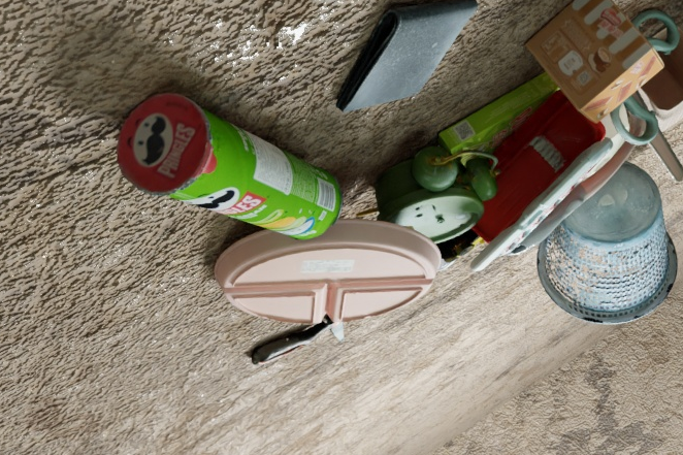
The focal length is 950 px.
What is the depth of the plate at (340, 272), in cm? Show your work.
Opposite edges: (220, 287), (440, 257)
True size parallel to the image plane ≈ 22.7 cm
Size in pixels = √((440 − 220)² + (287 − 257)²) = 222 px
Distance from the camera = focal length × true size / size in pixels = 950 × 22.7 / 222 = 97.1 cm
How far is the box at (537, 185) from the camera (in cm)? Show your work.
Opposite edges: (471, 269), (610, 139)
True size parallel to the image plane ≈ 20.8 cm
Size in pixels = √((610 − 471)² + (269 − 139)²) = 190 px
Distance from the camera = focal length × true size / size in pixels = 950 × 20.8 / 190 = 104.0 cm
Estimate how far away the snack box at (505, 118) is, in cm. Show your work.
Opposite edges: (448, 152), (558, 88)
True size parallel to the image plane ≈ 14.1 cm
Size in pixels = √((558 − 448)² + (152 − 88)²) = 127 px
Distance from the camera = focal length × true size / size in pixels = 950 × 14.1 / 127 = 105.5 cm
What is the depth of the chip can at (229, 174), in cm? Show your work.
Opposite edges: (123, 123), (327, 228)
True size parallel to the image plane ≈ 18.3 cm
Size in pixels = √((327 − 123)² + (228 − 123)²) = 229 px
Distance from the camera = focal length × true size / size in pixels = 950 × 18.3 / 229 = 75.9 cm
